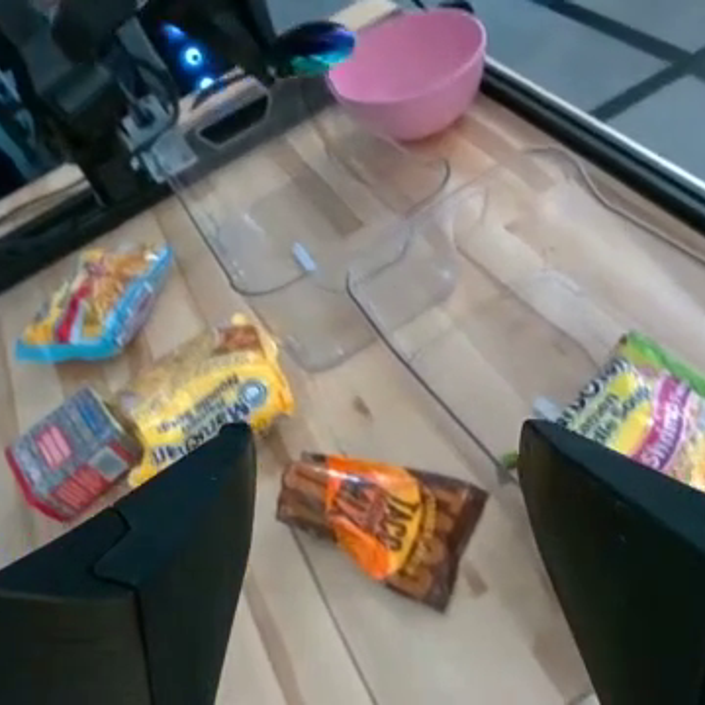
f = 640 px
**Question:** In which direction, leftward or rightward from the camera, would a sideways sweep of the snack packet located at column 94, row 314 bring it into contact with the ramen noodle packet located at column 394, row 512?
**Answer:** rightward

**Question:** Which edge should a side-to-side scan start from, right or left, if the snack packet located at column 94, row 314 is meant to come after the ramen noodle packet located at column 394, row 512?
**Answer:** right

